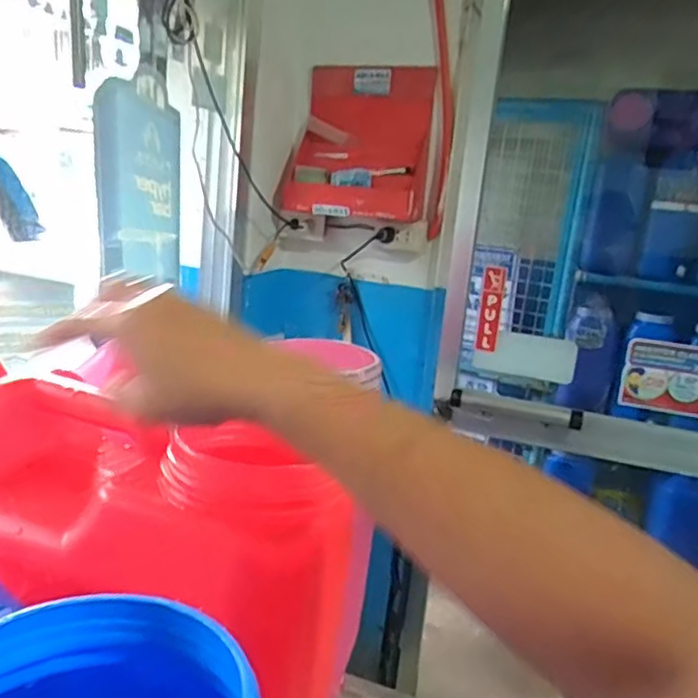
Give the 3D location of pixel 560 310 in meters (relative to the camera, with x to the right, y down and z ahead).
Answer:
(0.713, -0.130, 2.147)

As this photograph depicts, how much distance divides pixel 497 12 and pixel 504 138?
32.86 inches

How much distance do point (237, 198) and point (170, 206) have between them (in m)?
0.228

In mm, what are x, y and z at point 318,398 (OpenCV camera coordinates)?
(-15, 24, 307)

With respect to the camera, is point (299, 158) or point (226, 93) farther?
point (299, 158)

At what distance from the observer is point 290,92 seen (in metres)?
1.485

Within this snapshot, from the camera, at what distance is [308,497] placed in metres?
0.382

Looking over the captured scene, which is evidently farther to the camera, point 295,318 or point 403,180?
point 295,318

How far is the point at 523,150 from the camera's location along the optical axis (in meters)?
2.104

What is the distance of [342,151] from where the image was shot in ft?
4.902

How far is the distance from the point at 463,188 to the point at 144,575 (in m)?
1.195

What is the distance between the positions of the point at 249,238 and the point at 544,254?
1.162 m

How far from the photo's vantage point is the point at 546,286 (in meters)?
2.124

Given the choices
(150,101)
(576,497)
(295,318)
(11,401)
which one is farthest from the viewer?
(295,318)

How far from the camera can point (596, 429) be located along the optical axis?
136.3cm

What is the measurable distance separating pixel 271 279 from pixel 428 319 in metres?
0.429

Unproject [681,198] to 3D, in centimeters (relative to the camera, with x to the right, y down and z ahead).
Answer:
(102.1, -46.2, 195.6)

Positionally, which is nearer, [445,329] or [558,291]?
[445,329]

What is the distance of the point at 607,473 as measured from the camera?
2.216 meters

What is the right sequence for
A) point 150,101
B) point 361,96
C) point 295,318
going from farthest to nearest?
1. point 295,318
2. point 361,96
3. point 150,101

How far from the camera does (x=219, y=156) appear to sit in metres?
1.360

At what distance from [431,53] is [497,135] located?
30.91 inches

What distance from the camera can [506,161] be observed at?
7.072 feet
